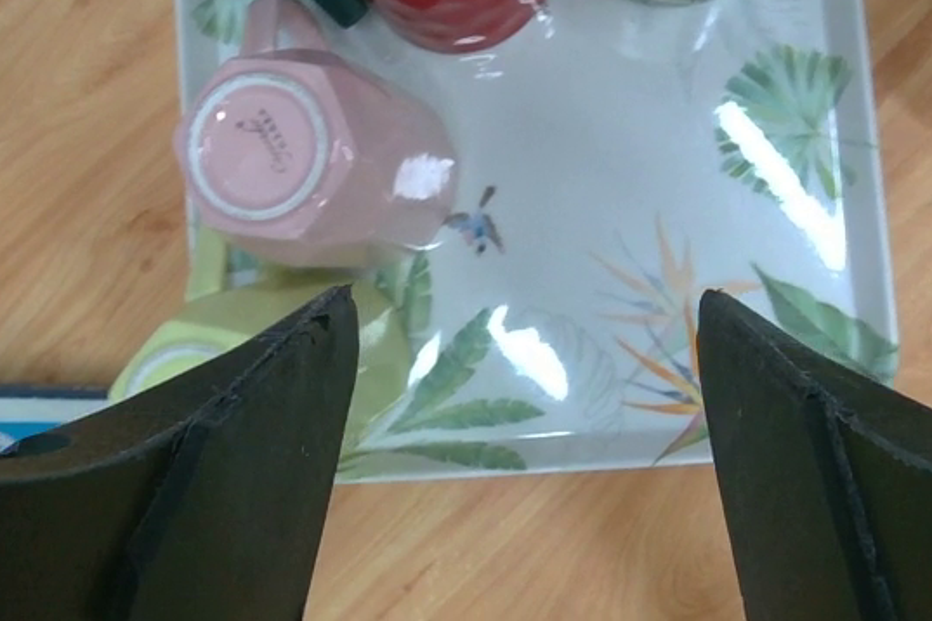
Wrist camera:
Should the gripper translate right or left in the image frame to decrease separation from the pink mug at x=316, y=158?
left
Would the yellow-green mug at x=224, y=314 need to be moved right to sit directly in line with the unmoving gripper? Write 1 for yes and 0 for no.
1
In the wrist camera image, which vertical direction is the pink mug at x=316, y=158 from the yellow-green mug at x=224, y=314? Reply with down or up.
up
